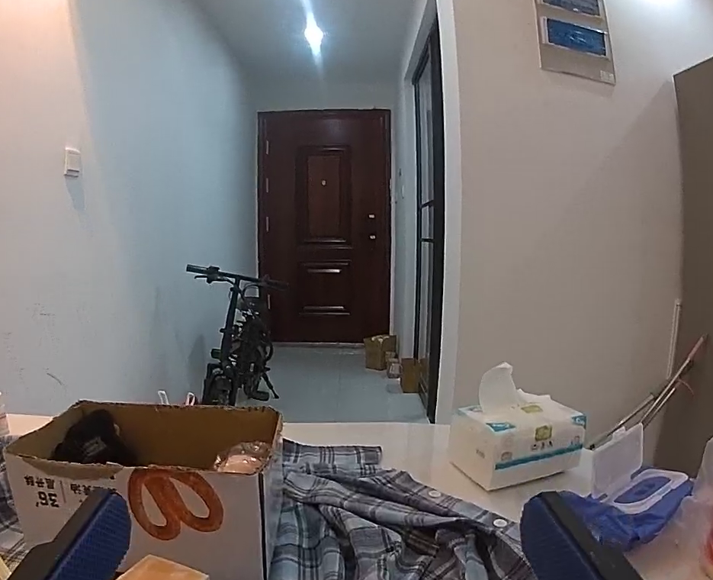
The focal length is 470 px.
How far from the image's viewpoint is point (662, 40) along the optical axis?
1.455m

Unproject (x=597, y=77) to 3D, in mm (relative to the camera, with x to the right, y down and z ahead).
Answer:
(912, -831, 1481)

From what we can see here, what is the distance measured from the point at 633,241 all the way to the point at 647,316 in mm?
293

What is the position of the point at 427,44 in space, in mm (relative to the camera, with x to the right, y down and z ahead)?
(433, -1459, 2485)

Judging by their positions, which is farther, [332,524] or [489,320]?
[489,320]

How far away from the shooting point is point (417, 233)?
10.732ft

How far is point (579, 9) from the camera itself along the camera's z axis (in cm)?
144.5

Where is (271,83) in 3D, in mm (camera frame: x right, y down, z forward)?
(-751, -1943, 4028)

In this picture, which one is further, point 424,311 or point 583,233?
point 424,311

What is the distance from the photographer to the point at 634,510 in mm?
314

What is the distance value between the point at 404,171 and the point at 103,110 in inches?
99.82

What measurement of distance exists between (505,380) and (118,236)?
63.24 inches

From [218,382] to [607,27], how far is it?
2.280m

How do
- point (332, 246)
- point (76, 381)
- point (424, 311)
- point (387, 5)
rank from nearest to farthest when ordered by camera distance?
point (76, 381) → point (387, 5) → point (424, 311) → point (332, 246)

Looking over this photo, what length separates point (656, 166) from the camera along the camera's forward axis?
1515 millimetres

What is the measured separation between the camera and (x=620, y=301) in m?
1.566

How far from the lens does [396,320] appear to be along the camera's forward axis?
392.6cm

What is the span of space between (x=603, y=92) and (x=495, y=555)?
1.750 metres

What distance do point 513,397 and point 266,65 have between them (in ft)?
12.410

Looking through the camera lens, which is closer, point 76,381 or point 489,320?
point 76,381

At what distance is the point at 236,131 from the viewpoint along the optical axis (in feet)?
11.211

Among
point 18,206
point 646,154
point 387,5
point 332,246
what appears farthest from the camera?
point 332,246

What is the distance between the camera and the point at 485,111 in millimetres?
1508
